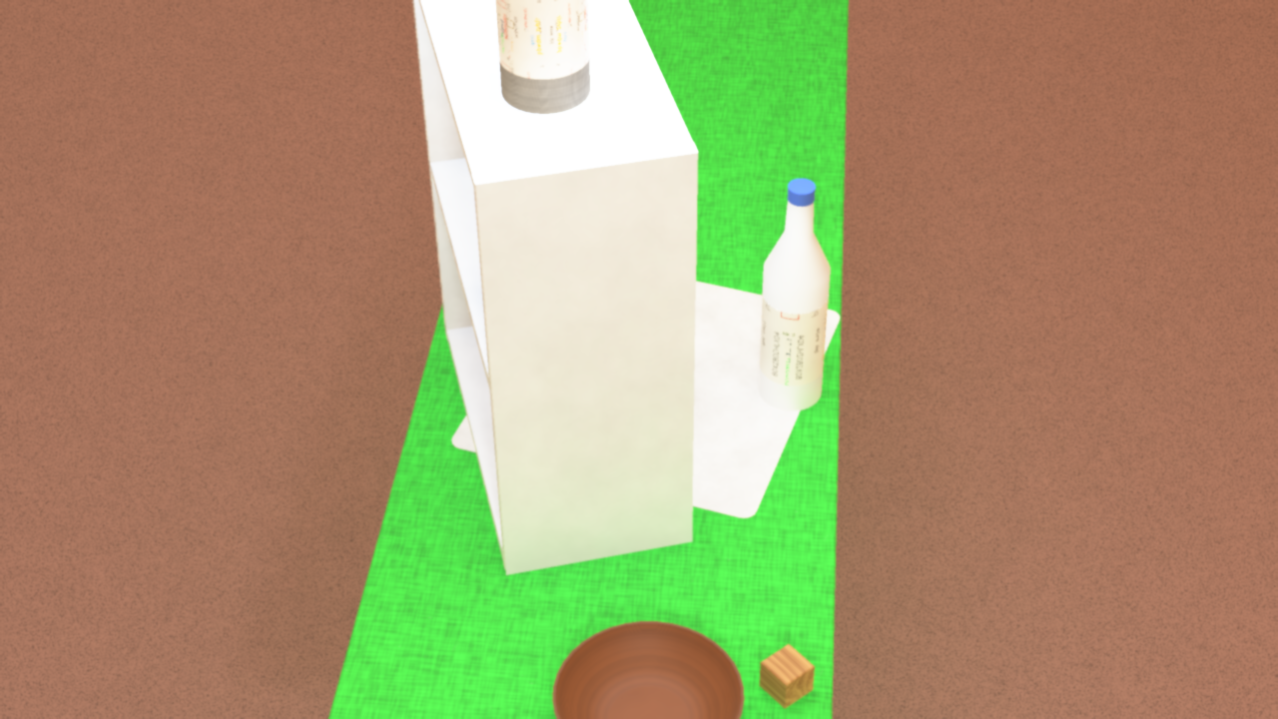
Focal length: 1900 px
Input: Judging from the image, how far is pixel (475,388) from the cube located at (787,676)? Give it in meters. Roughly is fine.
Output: 0.6 m
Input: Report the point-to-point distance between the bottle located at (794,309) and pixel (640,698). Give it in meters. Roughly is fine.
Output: 0.5 m
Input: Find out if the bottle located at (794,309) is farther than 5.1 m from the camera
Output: no
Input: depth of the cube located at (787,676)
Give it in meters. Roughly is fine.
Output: 1.9 m
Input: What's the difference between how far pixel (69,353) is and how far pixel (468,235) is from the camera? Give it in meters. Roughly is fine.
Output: 1.3 m
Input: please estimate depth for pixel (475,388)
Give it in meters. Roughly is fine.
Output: 2.3 m
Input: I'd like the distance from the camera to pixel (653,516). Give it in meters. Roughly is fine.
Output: 2.1 m
